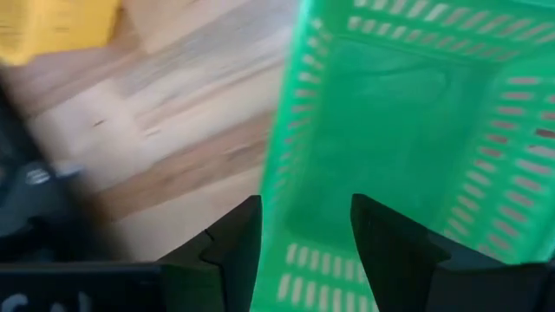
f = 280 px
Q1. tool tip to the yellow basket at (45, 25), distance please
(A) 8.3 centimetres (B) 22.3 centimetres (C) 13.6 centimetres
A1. C

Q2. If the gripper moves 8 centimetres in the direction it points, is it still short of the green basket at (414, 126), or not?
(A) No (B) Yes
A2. A

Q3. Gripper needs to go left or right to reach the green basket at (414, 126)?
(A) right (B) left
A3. A

